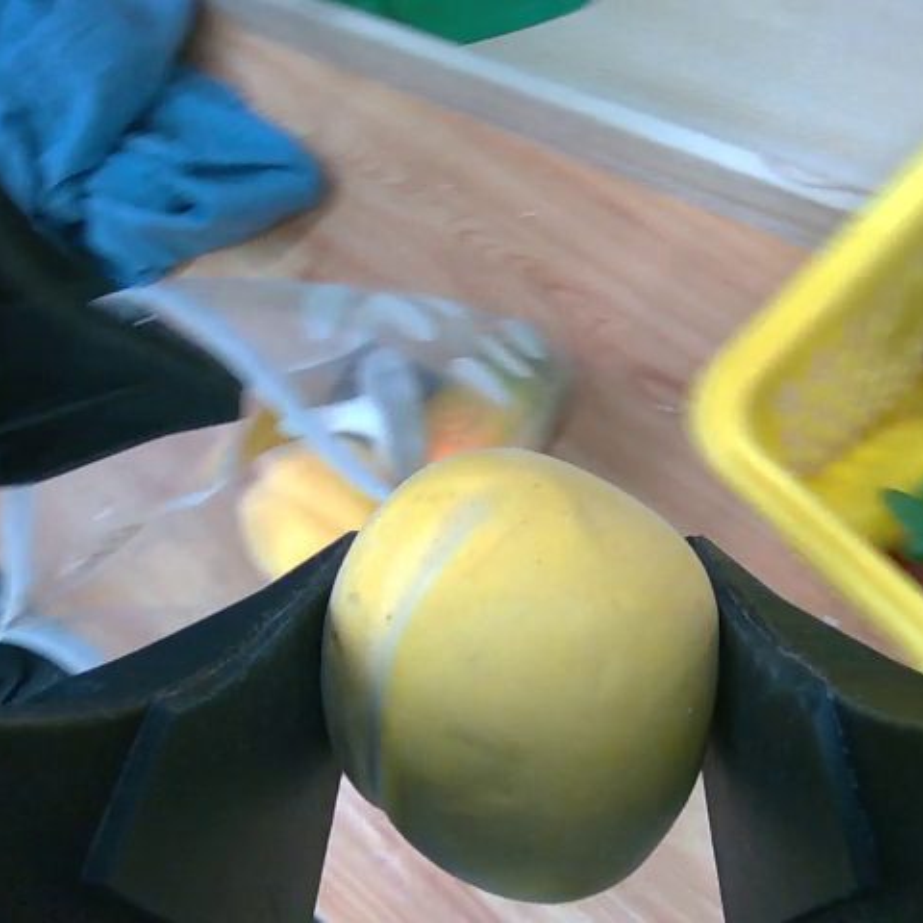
The width across the yellow fruit @ 523,625 works out to 5.9cm.
The range from the camera to the yellow fruit @ 523,625 is 9.6cm.
